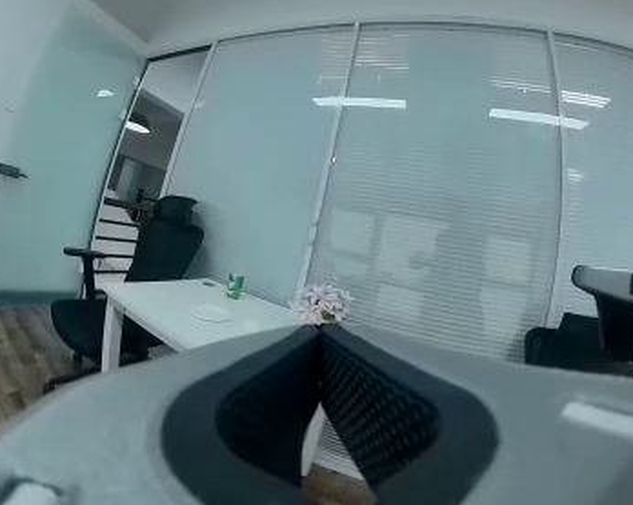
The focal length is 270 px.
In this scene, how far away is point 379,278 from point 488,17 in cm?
155.4

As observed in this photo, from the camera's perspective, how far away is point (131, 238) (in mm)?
2887

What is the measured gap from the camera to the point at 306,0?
1377 millimetres

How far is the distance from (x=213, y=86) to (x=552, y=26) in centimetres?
216.6

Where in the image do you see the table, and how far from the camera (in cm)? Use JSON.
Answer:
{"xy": [177, 311], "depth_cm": 91.2}

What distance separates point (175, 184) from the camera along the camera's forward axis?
5.530ft

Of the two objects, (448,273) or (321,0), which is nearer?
(448,273)

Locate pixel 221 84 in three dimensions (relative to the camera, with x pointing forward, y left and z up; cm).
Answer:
(158.7, 66.9, 112.5)

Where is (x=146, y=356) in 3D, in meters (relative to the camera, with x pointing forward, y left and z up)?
(1.255, 0.836, -0.550)

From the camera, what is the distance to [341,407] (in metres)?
0.11

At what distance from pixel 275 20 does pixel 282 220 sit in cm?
142.1

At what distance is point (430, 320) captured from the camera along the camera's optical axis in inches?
45.79

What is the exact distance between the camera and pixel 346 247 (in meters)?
1.29

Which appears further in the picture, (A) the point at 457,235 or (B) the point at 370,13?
(B) the point at 370,13

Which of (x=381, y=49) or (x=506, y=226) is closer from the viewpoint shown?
(x=506, y=226)

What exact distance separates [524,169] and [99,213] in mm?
3097

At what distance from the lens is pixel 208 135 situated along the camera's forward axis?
1.60 metres

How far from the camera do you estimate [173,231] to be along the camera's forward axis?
150.1cm
